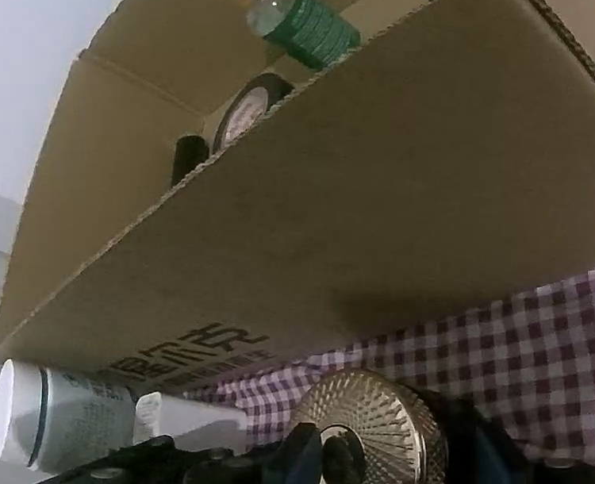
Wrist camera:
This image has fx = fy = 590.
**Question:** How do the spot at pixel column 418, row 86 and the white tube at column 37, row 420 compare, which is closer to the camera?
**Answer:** spot at pixel column 418, row 86

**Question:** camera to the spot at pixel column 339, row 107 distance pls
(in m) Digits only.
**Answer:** 0.104

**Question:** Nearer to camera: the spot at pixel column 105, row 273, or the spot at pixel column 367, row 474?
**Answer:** spot at pixel column 367, row 474

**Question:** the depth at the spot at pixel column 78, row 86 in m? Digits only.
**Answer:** 0.371

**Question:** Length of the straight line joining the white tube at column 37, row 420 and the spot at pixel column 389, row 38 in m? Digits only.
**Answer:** 0.232

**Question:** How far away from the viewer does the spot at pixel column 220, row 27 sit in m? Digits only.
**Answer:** 0.356

